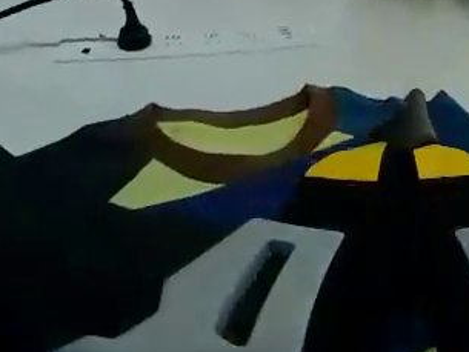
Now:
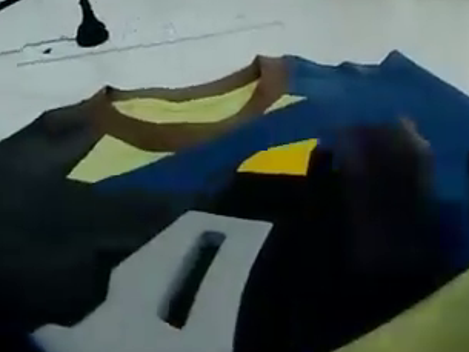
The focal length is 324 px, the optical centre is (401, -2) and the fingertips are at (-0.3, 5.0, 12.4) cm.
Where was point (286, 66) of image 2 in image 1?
[335, 99]
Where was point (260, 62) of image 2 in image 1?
[309, 91]
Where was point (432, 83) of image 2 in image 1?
out of view
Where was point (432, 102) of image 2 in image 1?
out of view
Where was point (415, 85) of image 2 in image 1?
[459, 129]
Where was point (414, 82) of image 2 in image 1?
[457, 125]
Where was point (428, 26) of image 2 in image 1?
out of view
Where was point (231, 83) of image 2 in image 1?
[279, 112]
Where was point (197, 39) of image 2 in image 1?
[242, 53]
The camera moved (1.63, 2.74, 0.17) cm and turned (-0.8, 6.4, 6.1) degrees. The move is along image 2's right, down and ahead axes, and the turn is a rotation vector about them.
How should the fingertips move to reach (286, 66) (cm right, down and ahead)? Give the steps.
In image 1: (335, 99)
Lens distortion: small
Corrected for the turn = (335, 99) rotated by (0.8, -6.4, -6.1) degrees = (308, 105)
Disparity in y = 105 - 66 = 39 px
Pixels from centre = 105 - (-2) = 107 px
Depth = (focal length · move down - pixels from centre · move ahead) / disparity = (324 · 2.74 - 107 · 0.17) / 39 = (887.76 - 18.19) / 39 = 869.57 / 39 = 22.3 cm
Right of the camera ≈ -8.4 cm
Down from the camera ≈ 5.0 cm
Offset = (right, down, depth) - fingertips = (-8.4, 5.0, 22.3) - (-0.3, 5.0, 12.4) = (-8.1, 0.0, 9.9) cm
Between the fingers? no
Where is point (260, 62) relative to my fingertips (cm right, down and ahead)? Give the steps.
In image 1: (309, 91)
Lens distortion: significant, but it mostly cancels in the depth
Corrected for the turn = (309, 91) rotated by (0.8, -6.4, -6.1) degrees = (280, 101)
Disparity in y = 101 - 62 = 39 px
Pixels from centre = 101 - (-2) = 103 px
Depth = (focal length · move down - pixels from centre · move ahead) / disparity = (324 · 2.74 - 103 · 0.17) / 39 = (887.76 - 17.51) / 39 = 870.25 / 39 = 22.3 cm
Right of the camera ≈ -10.6 cm
Down from the camera ≈ 4.8 cm
Offset = (right, down, depth) - fingertips = (-10.6, 4.8, 22.3) - (-0.3, 5.0, 12.4) = (-10.3, -0.2, 9.9) cm
Between the fingers? no
